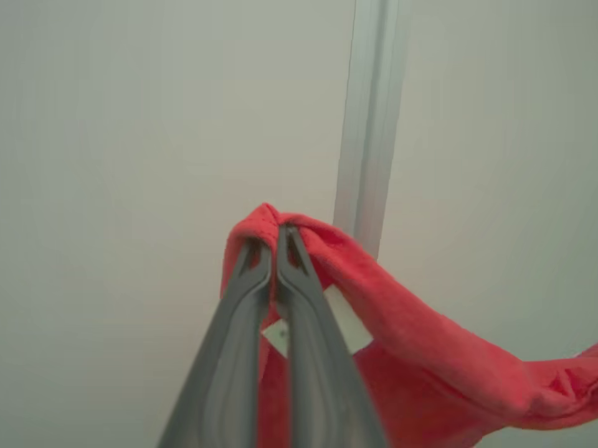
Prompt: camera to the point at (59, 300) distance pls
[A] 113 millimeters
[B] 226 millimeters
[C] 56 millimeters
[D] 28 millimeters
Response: B

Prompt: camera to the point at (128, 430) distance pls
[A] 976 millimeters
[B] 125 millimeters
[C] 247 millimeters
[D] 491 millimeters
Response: C

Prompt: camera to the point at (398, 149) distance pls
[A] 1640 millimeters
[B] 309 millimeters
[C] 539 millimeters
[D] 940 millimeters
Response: B

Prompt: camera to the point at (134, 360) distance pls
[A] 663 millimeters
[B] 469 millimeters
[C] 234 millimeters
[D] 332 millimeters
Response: C

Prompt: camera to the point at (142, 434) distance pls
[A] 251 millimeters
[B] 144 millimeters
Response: A

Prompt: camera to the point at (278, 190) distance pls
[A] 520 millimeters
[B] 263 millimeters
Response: B

